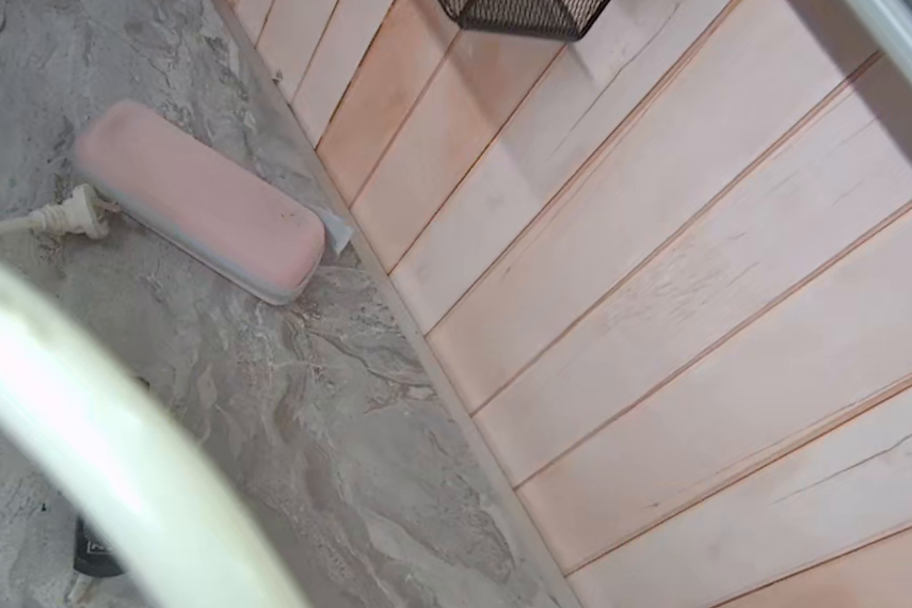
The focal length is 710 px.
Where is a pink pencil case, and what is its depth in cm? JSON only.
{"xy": [222, 216], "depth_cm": 49.8}
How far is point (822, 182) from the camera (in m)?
0.400
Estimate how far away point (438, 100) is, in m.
0.558
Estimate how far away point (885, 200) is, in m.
0.381
